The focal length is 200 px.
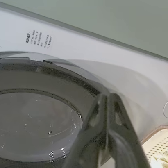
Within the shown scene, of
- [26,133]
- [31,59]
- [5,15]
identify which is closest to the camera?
[5,15]

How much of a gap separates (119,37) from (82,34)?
79mm

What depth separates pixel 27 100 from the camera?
52.5 cm

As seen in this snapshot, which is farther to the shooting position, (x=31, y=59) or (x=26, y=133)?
(x=26, y=133)

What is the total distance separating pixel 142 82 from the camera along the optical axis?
1.606 feet

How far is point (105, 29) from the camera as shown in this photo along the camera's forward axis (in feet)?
1.317

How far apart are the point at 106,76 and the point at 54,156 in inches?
13.27

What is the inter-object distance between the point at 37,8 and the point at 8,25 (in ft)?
0.214

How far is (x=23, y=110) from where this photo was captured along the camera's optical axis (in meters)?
0.553

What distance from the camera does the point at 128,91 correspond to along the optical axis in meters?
0.507

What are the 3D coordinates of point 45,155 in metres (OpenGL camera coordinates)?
(-0.119, -0.224, -0.656)

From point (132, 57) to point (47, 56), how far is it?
186 millimetres

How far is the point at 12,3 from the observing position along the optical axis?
361 millimetres

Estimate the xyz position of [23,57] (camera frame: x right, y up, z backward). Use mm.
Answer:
(-123, 55, -428)

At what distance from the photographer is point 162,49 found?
43.8cm

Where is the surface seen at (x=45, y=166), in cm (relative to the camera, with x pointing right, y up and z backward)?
(-11.7, -25.4, -64.7)

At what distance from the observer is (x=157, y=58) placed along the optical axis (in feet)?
1.489

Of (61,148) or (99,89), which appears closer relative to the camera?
(99,89)

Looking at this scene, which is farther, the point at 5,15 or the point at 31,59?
the point at 31,59

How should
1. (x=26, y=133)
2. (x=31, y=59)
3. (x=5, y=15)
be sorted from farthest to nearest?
(x=26, y=133) > (x=31, y=59) > (x=5, y=15)

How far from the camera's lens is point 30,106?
545 mm

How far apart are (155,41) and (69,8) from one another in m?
0.198

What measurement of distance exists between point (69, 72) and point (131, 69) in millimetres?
149
